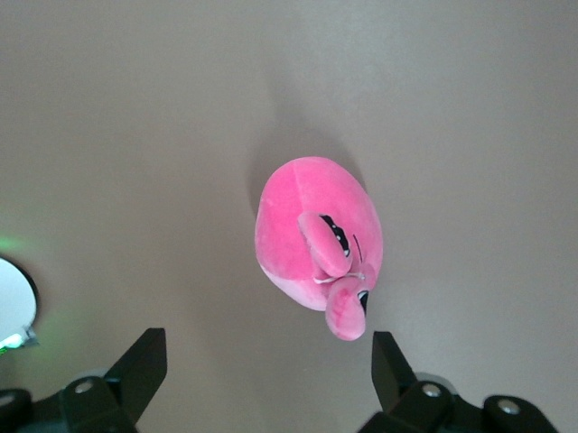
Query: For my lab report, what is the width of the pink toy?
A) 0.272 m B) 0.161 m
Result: B
